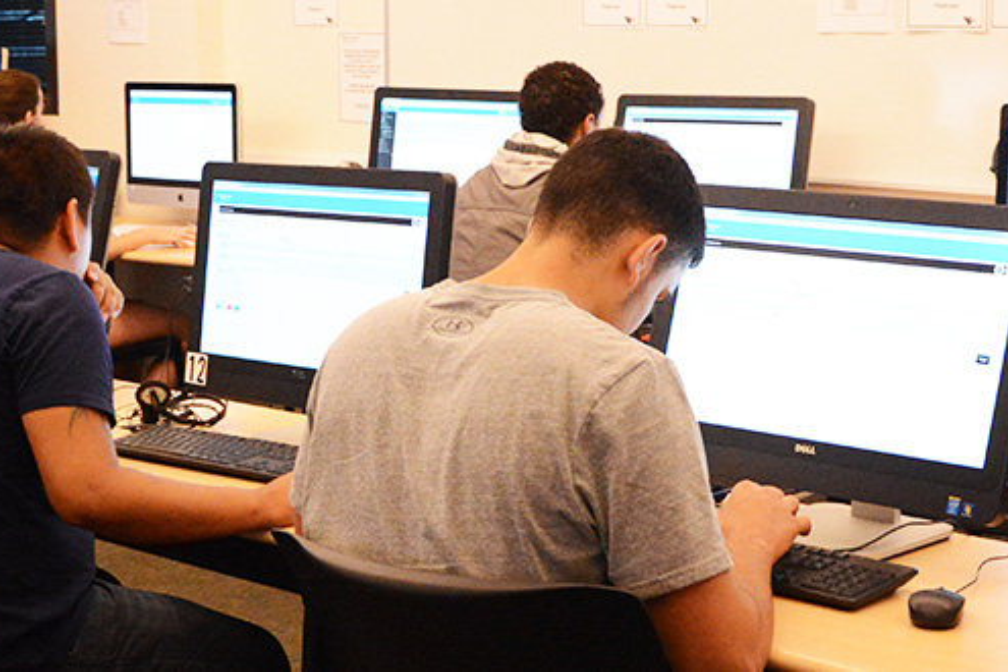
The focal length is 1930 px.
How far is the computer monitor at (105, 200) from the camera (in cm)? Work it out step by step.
Opposite edges: (101, 149), (105, 263)
Real size ≈ 18.8 cm
Size in pixels = sqrt((105 - 101)^2 + (263 - 149)^2) = 114 px
Distance = focal length * real size / size in pixels = 1930 * 18.8 / 114 = 318.3 cm
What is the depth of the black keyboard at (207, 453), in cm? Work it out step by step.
Opposite edges: (121, 437), (295, 466)
Real size ≈ 24.2 cm
Size in pixels = sqrt((295 - 121)^2 + (466 - 437)^2) = 176 px
Distance = focal length * real size / size in pixels = 1930 * 24.2 / 176 = 265.4 cm
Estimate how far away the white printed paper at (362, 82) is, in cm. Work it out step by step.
Opposite edges: (360, 30), (360, 121)
Real size ≈ 26.9 cm
Size in pixels = 121 - 30 = 91 px
Distance = focal length * real size / size in pixels = 1930 * 26.9 / 91 = 570.5 cm
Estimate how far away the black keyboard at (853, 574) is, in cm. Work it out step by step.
Opposite edges: (773, 566), (897, 591)
Real size ≈ 13.0 cm
Size in pixels = sqrt((897 - 773)^2 + (591 - 566)^2) = 126 px
Distance = focal length * real size / size in pixels = 1930 * 13.0 / 126 = 199.1 cm
